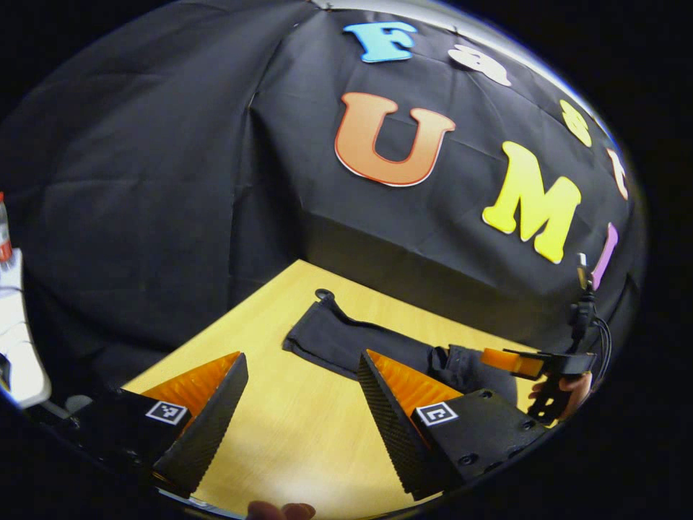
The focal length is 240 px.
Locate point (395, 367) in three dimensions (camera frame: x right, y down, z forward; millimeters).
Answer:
(31, 71, 122)

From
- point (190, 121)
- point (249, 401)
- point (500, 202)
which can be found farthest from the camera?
point (500, 202)

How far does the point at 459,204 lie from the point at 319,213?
0.398 meters

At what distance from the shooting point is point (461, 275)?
2.043ft

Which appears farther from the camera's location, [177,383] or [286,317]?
[286,317]

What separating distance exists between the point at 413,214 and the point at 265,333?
49.3 cm

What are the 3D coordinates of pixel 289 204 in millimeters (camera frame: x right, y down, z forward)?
(-168, -189, 658)

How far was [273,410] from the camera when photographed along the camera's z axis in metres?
0.250

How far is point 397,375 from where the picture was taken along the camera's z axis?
0.113m

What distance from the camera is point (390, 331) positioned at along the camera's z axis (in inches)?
20.02

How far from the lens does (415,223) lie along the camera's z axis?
0.608 meters

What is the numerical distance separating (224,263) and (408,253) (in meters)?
0.569

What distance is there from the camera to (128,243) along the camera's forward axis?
39.0cm

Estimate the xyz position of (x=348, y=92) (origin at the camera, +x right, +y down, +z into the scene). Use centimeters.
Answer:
(3.4, -56.6, 51.7)

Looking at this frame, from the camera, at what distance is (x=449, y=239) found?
1.971 ft

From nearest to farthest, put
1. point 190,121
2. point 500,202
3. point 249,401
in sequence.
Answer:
point 249,401 → point 190,121 → point 500,202

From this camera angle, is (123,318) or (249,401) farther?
(123,318)

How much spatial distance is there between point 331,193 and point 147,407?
642 millimetres

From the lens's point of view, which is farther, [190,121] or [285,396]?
[190,121]

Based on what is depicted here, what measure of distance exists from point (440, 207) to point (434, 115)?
1.013 ft

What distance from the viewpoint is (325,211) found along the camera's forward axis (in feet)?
2.106

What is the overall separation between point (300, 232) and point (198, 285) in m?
0.386

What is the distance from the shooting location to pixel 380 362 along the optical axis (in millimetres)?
129
